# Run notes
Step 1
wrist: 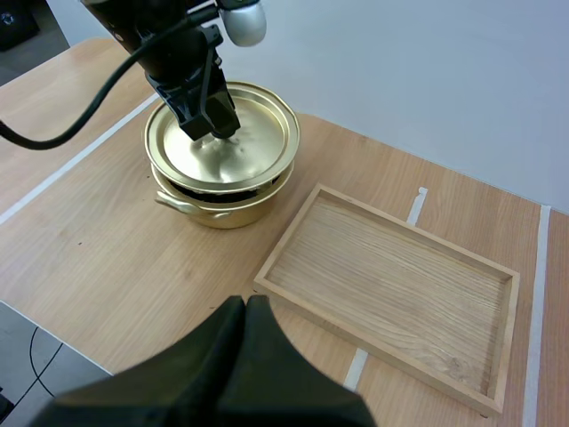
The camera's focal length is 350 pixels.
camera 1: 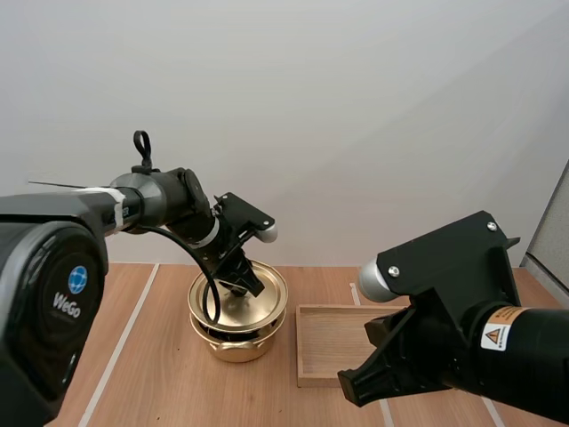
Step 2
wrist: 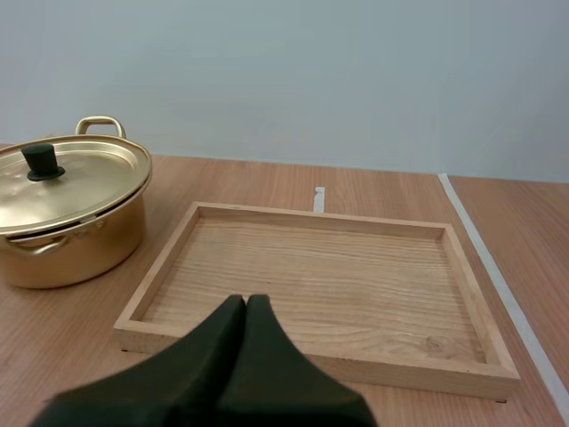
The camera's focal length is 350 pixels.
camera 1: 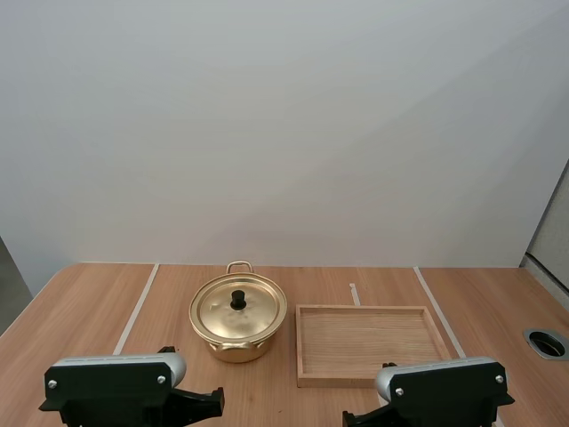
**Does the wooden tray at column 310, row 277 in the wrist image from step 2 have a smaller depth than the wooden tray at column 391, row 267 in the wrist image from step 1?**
Yes.

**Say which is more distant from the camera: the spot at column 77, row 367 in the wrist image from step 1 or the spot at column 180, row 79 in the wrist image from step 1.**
The spot at column 77, row 367 in the wrist image from step 1.

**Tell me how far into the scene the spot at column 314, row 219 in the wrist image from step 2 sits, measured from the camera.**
341 mm.

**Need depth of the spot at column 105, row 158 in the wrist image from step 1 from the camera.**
478 mm.

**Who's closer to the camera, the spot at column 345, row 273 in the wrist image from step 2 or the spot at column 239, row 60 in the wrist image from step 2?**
The spot at column 345, row 273 in the wrist image from step 2.

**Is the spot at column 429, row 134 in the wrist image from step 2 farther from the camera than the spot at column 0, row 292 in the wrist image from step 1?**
Yes.

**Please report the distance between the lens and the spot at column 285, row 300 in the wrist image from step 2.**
272 mm.

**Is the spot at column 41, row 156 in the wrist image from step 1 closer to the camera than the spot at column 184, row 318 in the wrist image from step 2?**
No.

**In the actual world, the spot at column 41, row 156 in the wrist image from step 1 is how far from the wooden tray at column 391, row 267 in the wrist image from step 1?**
488 mm.

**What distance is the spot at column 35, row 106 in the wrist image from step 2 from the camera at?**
477 mm.

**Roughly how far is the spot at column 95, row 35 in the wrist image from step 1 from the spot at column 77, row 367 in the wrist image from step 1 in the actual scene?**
845 mm.

